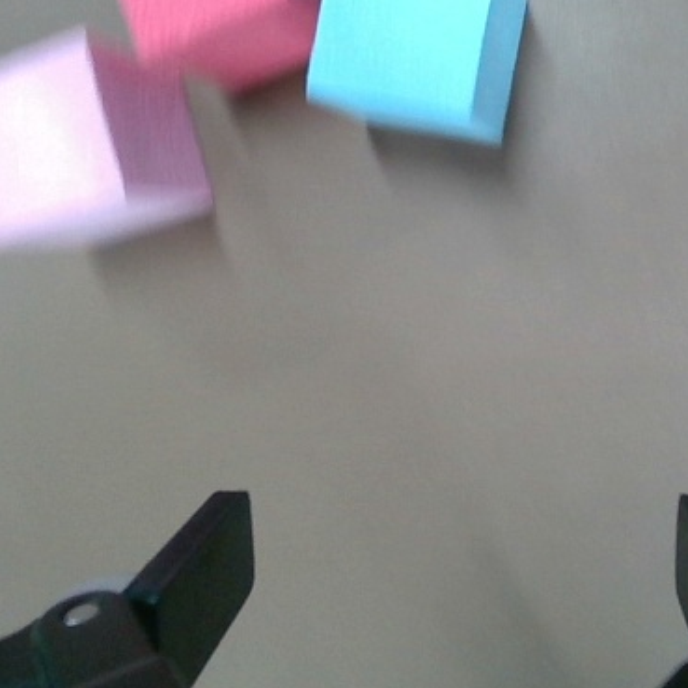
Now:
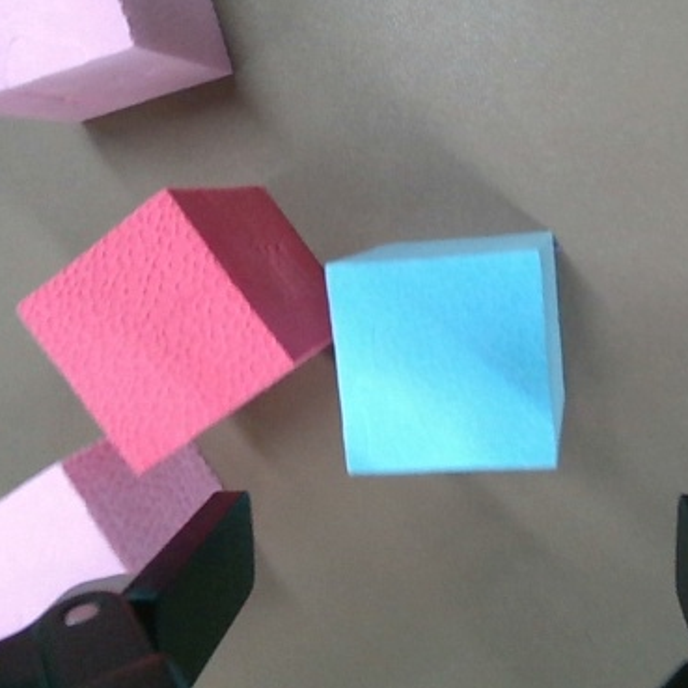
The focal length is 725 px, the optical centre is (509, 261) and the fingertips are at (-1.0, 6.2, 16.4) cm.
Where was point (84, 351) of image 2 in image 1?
out of view
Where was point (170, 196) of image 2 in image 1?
out of view
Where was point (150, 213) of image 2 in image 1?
out of view
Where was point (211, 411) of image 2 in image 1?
[213, 17]
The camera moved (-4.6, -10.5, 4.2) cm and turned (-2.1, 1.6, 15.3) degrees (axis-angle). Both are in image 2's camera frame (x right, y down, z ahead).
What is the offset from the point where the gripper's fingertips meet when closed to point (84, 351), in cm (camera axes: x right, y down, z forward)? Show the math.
In image 1: out of view, so can't triangulate
Estimated depth ≈ 20.3 cm
Right of the camera = (x − centre x) × depth ÷ focal length = (84 − 509) × 20.3 ÷ 725 = -11.9 cm
Down from the camera = (y − centre y) × depth ÷ focal length = (351 − 261) × 20.3 ÷ 725 = 2.5 cm
From the fingertips = (right, down, depth) − fingertips = (-11.9, 2.5, 20.3) − (-1.0, 6.2, 16.4) = (-10.9, -3.7, 3.9) cm
Is that point where the fingertips would close? no
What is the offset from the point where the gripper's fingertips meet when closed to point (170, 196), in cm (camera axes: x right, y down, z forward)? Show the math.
In image 1: out of view, so can't triangulate
Estimated depth ≈ 19.8 cm
Right of the camera = (x − centre x) × depth ÷ focal length = (170 − 509) × 19.8 ÷ 725 = -9.3 cm
Down from the camera = (y − centre y) × depth ÷ focal length = (196 − 261) × 19.8 ÷ 725 = -1.8 cm
From the fingertips = (right, down, depth) − fingertips = (-9.3, -1.8, 19.8) − (-1.0, 6.2, 16.4) = (-8.3, -8.0, 3.4) cm
Is that point where the fingertips would close? no
